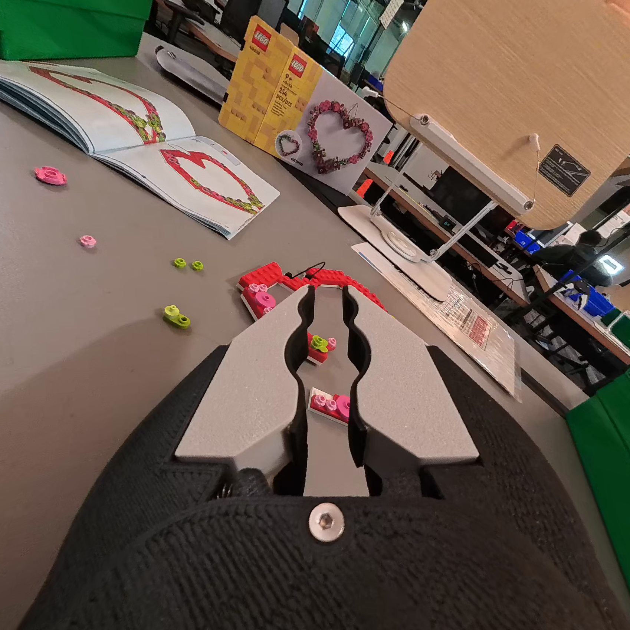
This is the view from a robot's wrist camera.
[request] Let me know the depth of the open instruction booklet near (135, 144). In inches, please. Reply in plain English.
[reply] Around 11.6 inches.
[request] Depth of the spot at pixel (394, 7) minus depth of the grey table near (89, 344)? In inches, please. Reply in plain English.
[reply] Looks like 135.7 inches.
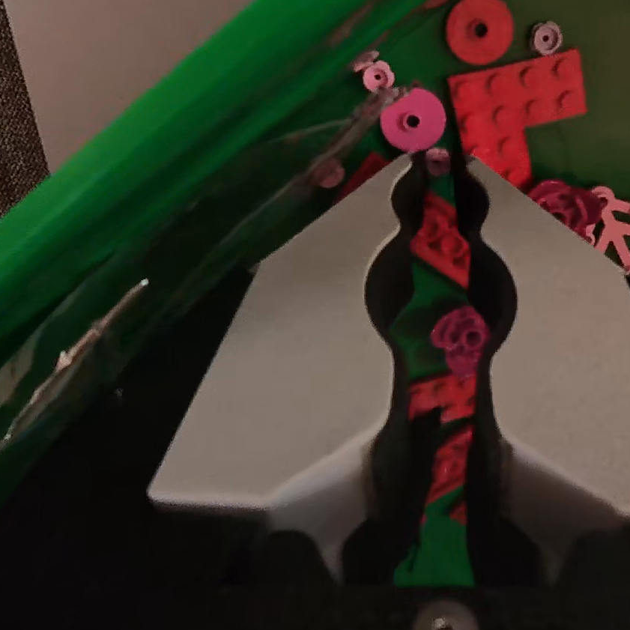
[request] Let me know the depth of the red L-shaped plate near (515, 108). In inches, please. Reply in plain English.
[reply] Around 5.3 inches.
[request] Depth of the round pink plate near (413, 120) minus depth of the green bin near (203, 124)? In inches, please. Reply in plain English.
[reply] Looks like 3.4 inches.
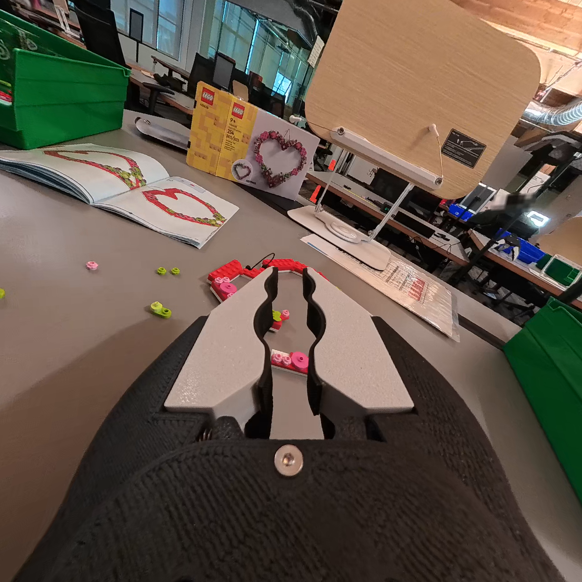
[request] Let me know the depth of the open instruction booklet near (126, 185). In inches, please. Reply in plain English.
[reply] Around 12.5 inches.
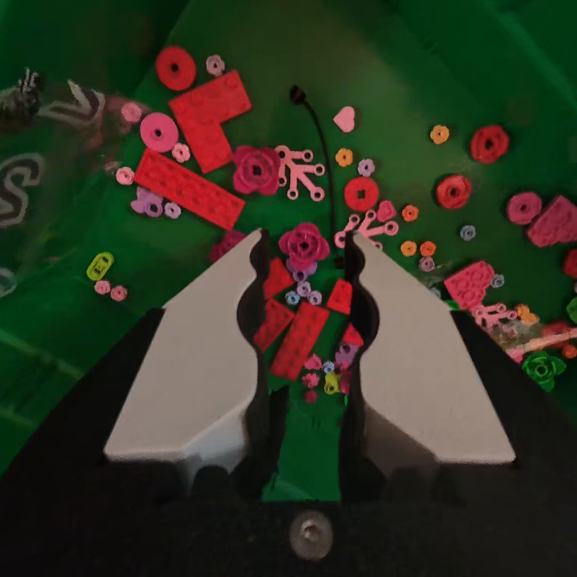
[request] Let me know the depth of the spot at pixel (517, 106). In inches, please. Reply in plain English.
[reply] Around 5.5 inches.
